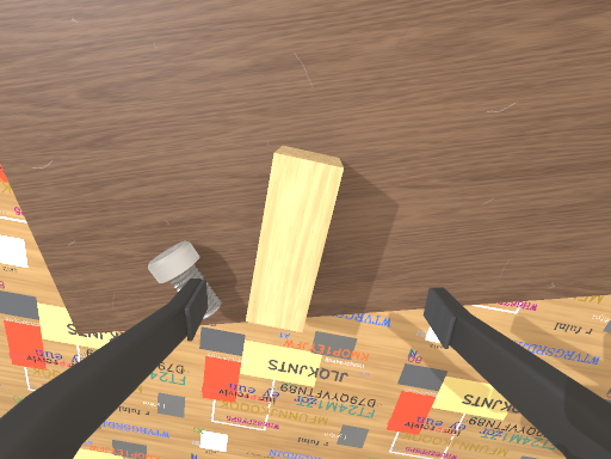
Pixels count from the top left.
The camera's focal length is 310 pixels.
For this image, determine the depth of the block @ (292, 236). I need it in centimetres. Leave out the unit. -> 17.4
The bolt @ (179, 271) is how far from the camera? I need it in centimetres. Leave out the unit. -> 19.8
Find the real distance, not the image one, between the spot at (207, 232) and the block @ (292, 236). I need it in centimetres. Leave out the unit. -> 7.7
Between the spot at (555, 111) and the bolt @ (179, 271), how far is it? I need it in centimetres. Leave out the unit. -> 24.9
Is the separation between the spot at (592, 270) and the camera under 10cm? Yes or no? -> no
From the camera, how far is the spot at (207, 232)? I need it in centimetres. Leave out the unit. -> 21.9
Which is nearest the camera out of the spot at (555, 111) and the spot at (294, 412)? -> spot at (555, 111)
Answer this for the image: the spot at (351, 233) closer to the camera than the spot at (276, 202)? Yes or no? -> no
